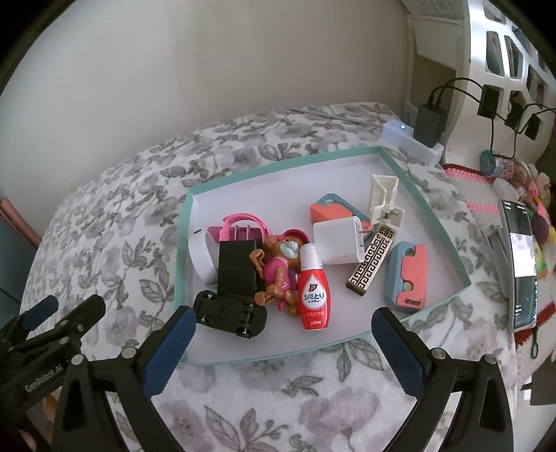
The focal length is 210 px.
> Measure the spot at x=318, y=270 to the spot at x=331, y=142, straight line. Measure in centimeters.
About 25.2 cm.
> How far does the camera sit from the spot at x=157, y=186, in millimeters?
It's 348 mm away.
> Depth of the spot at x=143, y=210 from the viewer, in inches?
Its depth is about 12.8 in.
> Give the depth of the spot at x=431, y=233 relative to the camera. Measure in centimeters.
Its depth is about 20.3 cm.
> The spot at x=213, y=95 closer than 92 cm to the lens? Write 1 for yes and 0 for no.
1
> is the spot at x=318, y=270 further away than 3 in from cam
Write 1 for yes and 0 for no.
1
